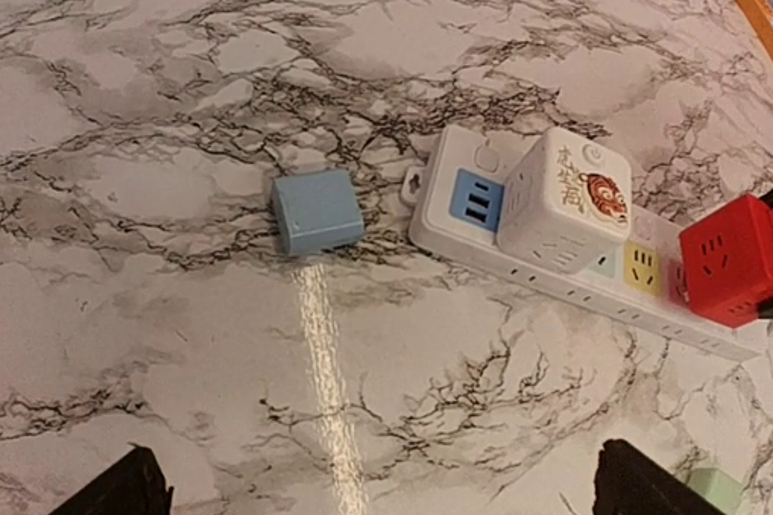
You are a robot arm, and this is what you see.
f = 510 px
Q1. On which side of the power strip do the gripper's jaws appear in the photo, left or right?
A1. left

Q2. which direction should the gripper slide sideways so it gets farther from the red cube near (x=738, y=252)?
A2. left

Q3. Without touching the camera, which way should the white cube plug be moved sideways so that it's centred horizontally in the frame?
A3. left

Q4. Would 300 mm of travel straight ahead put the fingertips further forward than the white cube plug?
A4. Yes.

